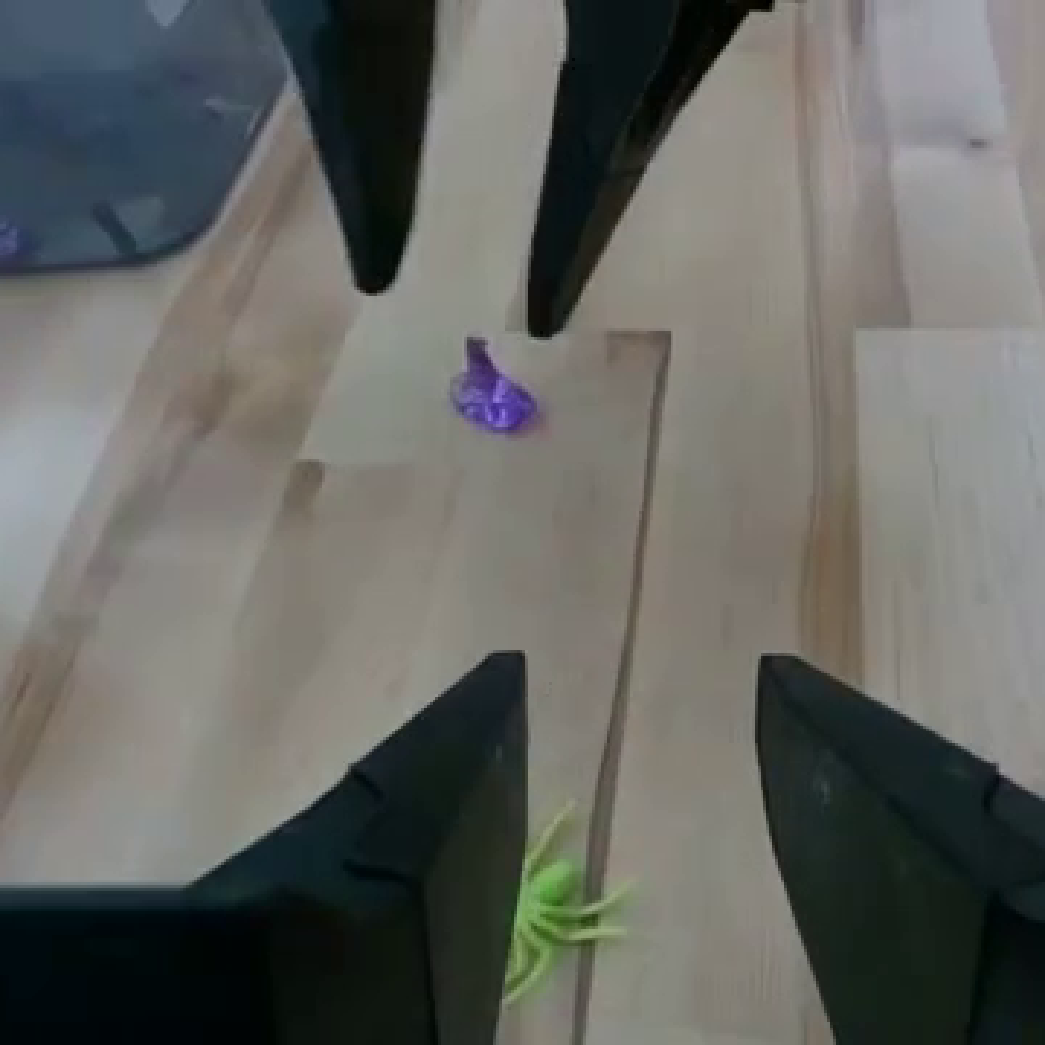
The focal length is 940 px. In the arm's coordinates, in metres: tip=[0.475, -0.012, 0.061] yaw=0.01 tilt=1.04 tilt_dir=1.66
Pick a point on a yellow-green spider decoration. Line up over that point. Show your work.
Yellow-green spider decoration: pixel (555, 918)
Going straight down, the gripper lands at: (673, 877)
Error right in the picture ~ -0.020 m
Error up in the picture ~ -0.006 m
Picture right, in the arm's axes = (cos(yaw), sin(yaw)) = (cos(0.01), sin(0.01)) = (1.000, 0.010)
Picture up, in the arm's axes = (-sin(yaw), cos(yaw)) = (-0.010, 1.000)
Move = error right * picture right + error up * picture up = -0.020 * (1.000, 0.010) + (-0.006) * (-0.010, 1.000) = (-0.020, -0.006) m
Goal = tip + move = (0.475, -0.012) + (-0.020, -0.006) = (0.455, -0.018) m
Distance to move = sqrt((-0.020)**2 + (-0.006)**2) = 0.021 m
Lined up before the move (within 0.02 m)? 0.021 >= 0.02, so no
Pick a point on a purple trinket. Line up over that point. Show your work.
Purple trinket: pixel (497, 404)
Going straight down, the gripper lands at: (673, 877)
Error right in the picture ~ -0.033 m
Error up in the picture ~ 0.111 m
Picture right, in the arm's axes = (cos(yaw), sin(yaw)) = (cos(0.01), sin(0.01)) = (1.000, 0.010)
Picture up, in the arm's axes = (-sin(yaw), cos(yaw)) = (-0.010, 1.000)
Move = error right * picture right + error up * picture up = -0.033 * (1.000, 0.010) + 0.111 * (-0.010, 1.000) = (-0.034, 0.111) m
Goal = tip + move = (0.475, -0.012) + (-0.034, 0.111) = (0.441, 0.099) m
Distance to move = sqrt((-0.034)**2 + 0.111**2) = 0.116 m
Lined up before the move (within 0.02 m)? 0.116 >= 0.02, so no
